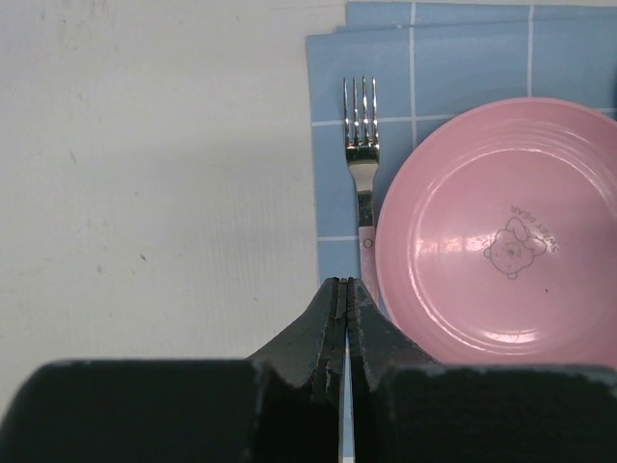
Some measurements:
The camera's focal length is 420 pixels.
Query: depth of the spot at (x=578, y=123)
(Unit: mm) Return JSON.
Result: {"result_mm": 258}
Query: From the camera's point of view, is the spot at (x=277, y=287) more than 700 millimeters away? Return JSON.
Result: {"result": false}
Query: Guess how far the spot at (x=330, y=410) is from the lens. (Unit: mm) Return JSON.
Result: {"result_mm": 64}
Query: Estimate how far from the lens the spot at (x=511, y=327) is. (Unit: mm) Return JSON.
Result: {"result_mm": 280}
Query: Along the viewing direction, how far away is the spot at (x=96, y=206) in mm? Return JSON.
Result: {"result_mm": 328}
